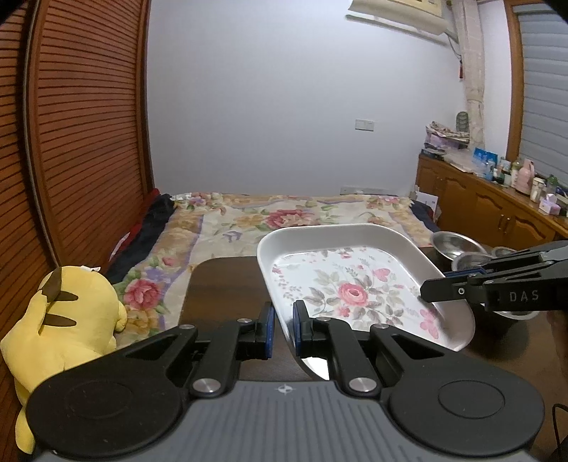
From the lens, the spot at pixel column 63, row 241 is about 54.4 centimetres away.
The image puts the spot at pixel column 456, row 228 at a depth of 173.7 centimetres.
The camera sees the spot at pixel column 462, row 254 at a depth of 38.0 centimetres.
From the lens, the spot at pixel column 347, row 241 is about 23.1 centimetres away.
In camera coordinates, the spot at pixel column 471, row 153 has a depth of 171.4 centimetres.
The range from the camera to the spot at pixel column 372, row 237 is 23.7 centimetres.
